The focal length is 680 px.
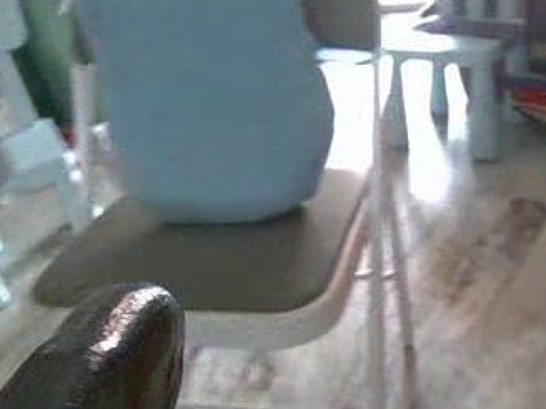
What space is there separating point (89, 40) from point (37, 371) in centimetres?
81.3

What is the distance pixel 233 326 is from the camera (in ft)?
2.193

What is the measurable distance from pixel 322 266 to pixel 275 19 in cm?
28.5

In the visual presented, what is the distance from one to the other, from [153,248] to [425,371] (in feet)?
1.659

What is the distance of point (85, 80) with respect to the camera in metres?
0.914

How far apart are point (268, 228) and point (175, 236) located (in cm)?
11.1

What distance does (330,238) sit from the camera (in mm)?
760

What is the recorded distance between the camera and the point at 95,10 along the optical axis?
2.716 ft

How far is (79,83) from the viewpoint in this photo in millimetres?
932

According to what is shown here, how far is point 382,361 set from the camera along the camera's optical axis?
79.4 centimetres

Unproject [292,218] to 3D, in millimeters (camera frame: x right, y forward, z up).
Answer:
(24, 810, -18)

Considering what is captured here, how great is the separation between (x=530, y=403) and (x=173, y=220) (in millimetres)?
590

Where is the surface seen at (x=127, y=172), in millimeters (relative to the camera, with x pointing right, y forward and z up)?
(-170, 835, 36)

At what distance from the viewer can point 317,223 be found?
792 millimetres

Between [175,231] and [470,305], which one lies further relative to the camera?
[470,305]

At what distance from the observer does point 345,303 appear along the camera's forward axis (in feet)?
2.314

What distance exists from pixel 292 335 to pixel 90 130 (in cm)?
45.5

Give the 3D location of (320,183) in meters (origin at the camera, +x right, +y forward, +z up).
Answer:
(0.059, 0.829, 0.025)

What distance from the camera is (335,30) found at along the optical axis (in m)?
0.812

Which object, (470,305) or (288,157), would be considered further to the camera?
(470,305)
